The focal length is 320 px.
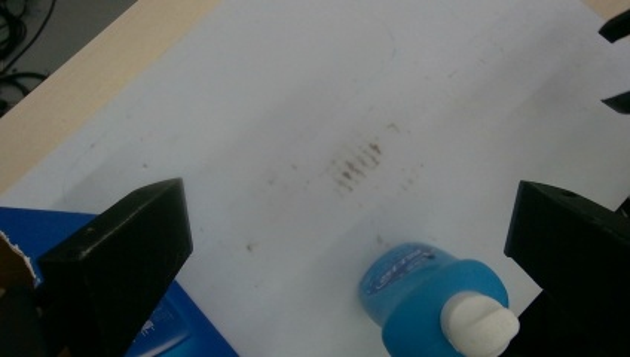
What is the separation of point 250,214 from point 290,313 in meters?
0.12

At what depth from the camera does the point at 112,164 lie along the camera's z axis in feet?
1.23

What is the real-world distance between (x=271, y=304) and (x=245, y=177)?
142mm

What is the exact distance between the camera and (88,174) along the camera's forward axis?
1.224 ft

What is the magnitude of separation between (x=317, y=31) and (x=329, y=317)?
332 mm

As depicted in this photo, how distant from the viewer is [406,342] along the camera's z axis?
7.56 inches

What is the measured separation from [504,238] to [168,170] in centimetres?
38.8

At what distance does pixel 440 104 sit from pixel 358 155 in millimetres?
114

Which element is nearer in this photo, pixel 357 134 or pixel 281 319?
pixel 281 319

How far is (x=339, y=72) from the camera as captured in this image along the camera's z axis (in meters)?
0.38

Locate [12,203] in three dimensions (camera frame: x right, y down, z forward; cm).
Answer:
(-35.0, 2.8, 37.0)

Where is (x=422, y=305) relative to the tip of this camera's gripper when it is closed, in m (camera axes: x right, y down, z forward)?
(0.053, 0.067, 0.074)

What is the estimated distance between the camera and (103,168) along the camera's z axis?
374mm

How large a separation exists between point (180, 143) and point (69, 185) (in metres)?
0.14

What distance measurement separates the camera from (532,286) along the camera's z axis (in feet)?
1.14

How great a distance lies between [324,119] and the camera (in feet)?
1.24

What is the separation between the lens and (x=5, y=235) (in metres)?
0.21

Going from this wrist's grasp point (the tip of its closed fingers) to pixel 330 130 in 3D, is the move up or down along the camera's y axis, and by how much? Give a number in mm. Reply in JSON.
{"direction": "up", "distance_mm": 64}

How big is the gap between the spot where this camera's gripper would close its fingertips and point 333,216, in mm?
250

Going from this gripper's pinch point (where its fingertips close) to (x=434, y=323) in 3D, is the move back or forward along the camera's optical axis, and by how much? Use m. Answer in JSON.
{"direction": "forward", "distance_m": 0.065}

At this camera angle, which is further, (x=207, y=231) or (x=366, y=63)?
(x=366, y=63)

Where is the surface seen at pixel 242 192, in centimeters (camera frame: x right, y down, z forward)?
(-8.2, 1.6, 36.6)

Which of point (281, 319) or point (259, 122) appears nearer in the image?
point (281, 319)

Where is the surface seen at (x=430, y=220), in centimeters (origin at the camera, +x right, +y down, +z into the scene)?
(12.8, 4.7, 35.9)

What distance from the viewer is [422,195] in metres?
0.36
